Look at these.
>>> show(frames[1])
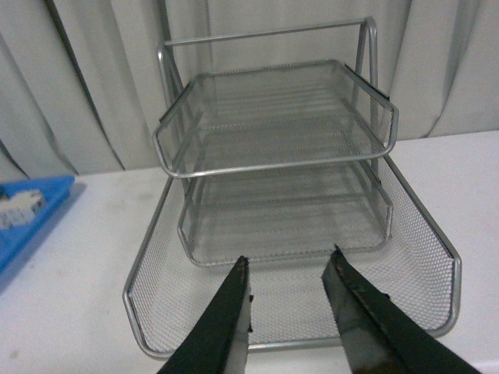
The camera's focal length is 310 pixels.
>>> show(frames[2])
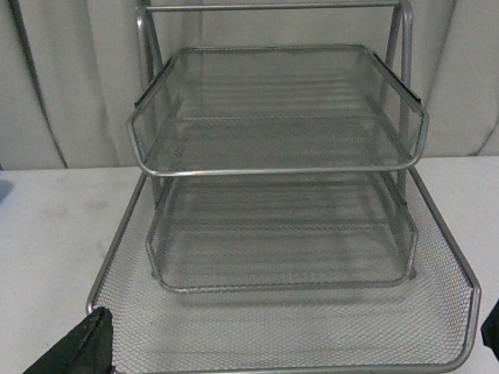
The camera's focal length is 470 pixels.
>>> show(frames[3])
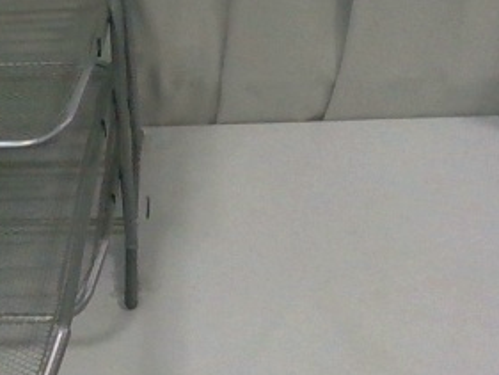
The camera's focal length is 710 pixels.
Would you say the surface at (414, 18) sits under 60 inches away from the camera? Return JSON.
{"answer": true}
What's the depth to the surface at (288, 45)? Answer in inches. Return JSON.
{"answer_in": 27.5}
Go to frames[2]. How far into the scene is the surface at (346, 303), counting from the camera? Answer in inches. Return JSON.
{"answer_in": 17.8}
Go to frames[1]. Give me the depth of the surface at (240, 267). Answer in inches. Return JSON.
{"answer_in": 3.5}
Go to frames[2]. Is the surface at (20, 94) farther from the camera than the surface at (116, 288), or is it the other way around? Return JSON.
{"answer": "surface at (20, 94)"}
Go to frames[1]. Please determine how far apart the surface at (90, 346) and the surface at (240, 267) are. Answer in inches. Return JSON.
{"answer_in": 13.6}
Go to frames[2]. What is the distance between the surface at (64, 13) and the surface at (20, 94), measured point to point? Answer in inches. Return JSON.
{"answer_in": 5.2}
